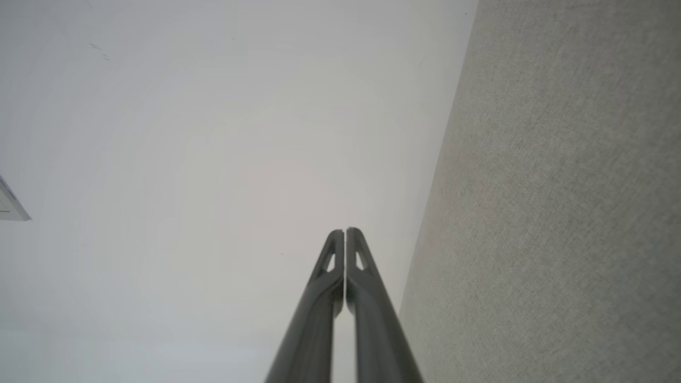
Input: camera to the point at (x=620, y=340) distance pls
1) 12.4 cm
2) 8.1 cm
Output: 1) 12.4 cm
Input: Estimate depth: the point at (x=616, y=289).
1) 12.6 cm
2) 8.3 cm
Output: 1) 12.6 cm
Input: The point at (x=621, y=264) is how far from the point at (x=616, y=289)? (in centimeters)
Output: 1.4 cm
